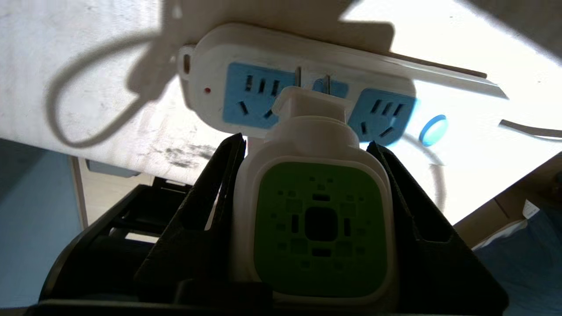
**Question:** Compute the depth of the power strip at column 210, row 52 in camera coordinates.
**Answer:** Looks like 13.2 cm.

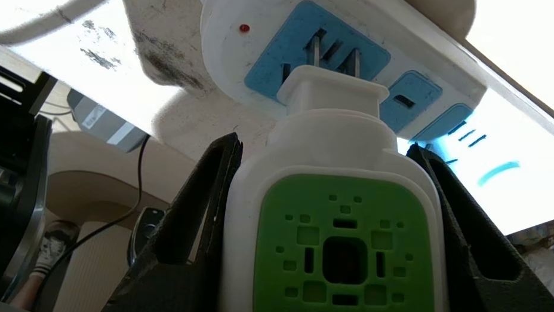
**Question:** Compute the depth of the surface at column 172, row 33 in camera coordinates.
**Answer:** Looks like 14.2 cm.

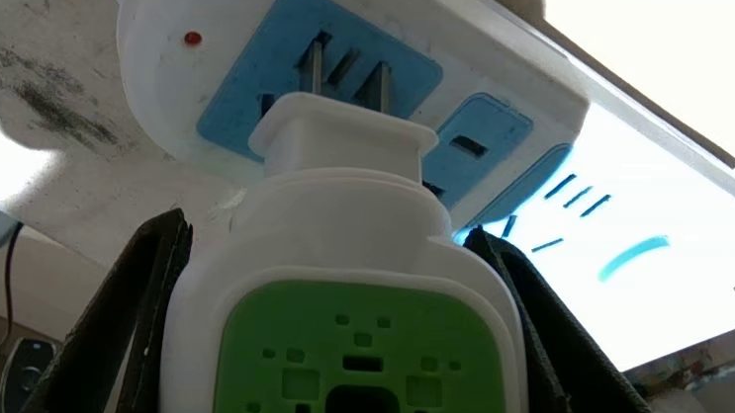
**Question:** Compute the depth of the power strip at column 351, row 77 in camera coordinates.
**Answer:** Looks like 12.1 cm.

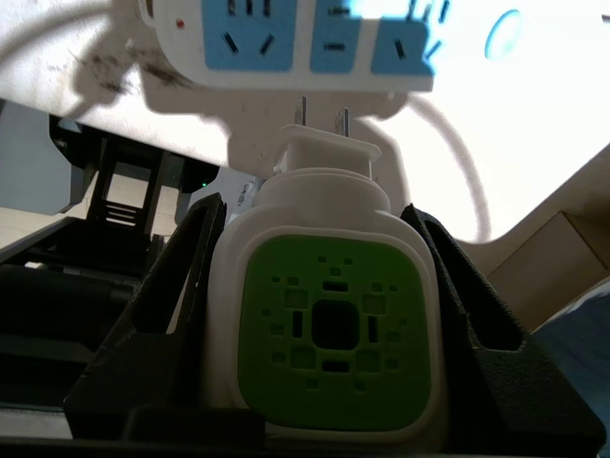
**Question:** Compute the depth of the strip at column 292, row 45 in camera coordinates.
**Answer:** Looks like 15.8 cm.

